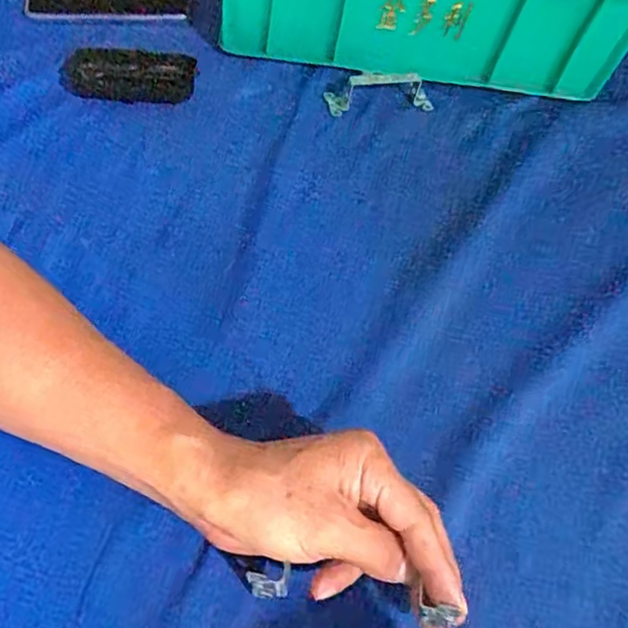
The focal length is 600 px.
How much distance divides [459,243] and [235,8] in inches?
12.74

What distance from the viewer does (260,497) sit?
30.0cm

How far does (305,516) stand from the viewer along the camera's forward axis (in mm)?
295

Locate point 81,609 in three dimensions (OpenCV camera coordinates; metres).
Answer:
(-0.130, 0.163, 0.342)

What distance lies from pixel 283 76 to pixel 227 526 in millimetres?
443

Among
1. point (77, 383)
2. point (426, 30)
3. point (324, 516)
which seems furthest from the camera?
point (426, 30)

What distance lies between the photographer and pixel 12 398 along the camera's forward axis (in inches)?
13.03

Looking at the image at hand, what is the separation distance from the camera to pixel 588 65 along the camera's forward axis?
57.7cm

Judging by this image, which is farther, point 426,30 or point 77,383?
point 426,30

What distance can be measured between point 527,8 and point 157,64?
1.145ft

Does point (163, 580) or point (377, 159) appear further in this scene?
point (377, 159)

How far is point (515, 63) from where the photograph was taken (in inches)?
23.08

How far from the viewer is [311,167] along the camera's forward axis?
585 mm

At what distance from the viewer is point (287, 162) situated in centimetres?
58.9

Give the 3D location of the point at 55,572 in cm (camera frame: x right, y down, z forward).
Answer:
(-14.8, 14.6, 34.6)

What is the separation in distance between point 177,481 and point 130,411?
0.045 meters

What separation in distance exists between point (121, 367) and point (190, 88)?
0.343 meters

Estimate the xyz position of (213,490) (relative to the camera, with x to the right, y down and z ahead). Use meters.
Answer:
(-0.051, 0.087, 0.305)

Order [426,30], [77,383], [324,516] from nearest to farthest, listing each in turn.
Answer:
[324,516]
[77,383]
[426,30]

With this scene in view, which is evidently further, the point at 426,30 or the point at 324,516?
the point at 426,30

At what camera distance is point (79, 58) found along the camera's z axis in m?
0.560

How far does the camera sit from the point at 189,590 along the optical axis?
351 mm

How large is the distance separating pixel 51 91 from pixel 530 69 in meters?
0.481
